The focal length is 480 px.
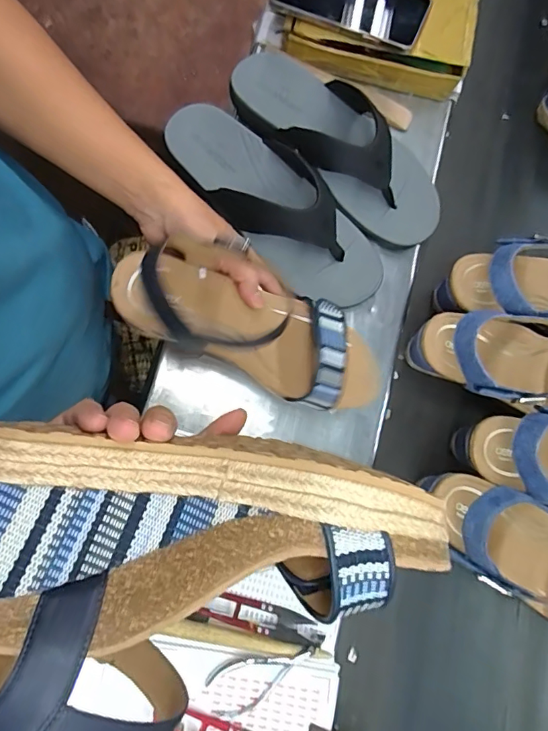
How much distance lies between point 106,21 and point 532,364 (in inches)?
26.00

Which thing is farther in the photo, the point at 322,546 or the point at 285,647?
the point at 285,647

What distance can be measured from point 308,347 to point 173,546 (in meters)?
0.240

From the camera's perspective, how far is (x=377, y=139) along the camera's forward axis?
474 millimetres

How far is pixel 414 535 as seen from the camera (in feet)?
0.789

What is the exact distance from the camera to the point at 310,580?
26.7 cm

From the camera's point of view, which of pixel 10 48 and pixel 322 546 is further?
pixel 10 48

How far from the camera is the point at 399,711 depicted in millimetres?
520

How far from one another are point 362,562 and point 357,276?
34.2 cm

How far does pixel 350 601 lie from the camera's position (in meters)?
0.227

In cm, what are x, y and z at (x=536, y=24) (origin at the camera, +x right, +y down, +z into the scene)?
(33.9, -44.1, 59.3)

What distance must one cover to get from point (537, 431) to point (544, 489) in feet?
0.160

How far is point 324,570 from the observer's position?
27.0 centimetres

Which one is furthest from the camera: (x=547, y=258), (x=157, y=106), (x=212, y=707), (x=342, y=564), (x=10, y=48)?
(x=157, y=106)

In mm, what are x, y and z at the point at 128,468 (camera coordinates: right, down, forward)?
(-69, 48, 230)

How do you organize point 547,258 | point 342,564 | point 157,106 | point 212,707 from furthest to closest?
point 157,106, point 547,258, point 212,707, point 342,564

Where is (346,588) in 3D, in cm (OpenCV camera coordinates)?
(3.0, 9.5, 22.3)

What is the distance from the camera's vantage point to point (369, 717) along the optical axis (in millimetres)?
509

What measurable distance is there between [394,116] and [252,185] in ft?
0.621

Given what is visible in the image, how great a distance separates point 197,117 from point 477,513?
1.498 feet

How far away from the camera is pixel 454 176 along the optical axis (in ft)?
1.975

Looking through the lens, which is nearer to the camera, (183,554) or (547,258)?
(183,554)
